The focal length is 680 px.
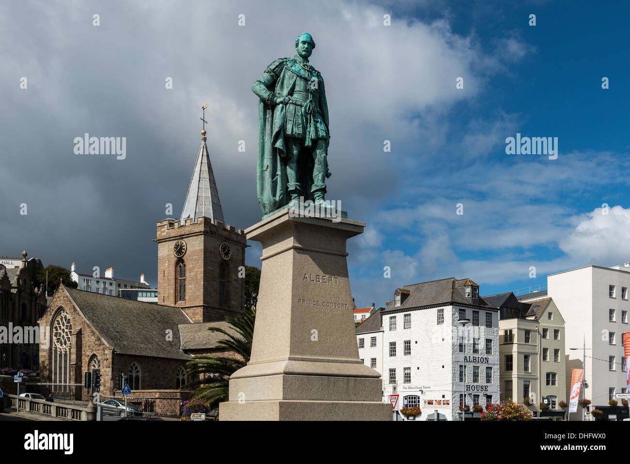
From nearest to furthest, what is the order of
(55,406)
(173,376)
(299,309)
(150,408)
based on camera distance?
(299,309)
(55,406)
(150,408)
(173,376)

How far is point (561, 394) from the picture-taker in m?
64.1

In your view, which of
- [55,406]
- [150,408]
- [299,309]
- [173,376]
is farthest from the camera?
[173,376]

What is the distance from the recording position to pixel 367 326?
67000mm

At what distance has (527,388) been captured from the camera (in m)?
61.6

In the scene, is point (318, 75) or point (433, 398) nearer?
point (318, 75)

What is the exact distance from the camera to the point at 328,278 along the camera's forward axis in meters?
10.2

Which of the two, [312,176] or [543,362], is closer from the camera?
[312,176]

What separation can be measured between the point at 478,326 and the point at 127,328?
3509 cm

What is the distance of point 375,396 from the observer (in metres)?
9.71

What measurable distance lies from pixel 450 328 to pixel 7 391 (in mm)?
35859

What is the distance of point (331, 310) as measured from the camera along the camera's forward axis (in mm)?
10086

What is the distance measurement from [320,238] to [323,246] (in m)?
0.12

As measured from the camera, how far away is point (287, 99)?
432 inches

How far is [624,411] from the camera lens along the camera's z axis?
6450 cm

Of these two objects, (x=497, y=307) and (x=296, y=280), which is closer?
(x=296, y=280)

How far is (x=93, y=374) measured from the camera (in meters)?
35.4

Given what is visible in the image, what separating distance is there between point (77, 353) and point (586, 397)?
48.3m

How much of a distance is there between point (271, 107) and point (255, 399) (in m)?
4.73

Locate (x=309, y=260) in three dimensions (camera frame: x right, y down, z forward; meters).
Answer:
(-0.08, 0.42, 10.10)

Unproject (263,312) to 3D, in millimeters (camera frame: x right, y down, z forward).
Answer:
(-792, 1241, 10453)

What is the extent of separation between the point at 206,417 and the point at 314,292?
73.5 ft

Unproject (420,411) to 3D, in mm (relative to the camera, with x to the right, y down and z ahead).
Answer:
(8849, 15093, 57219)
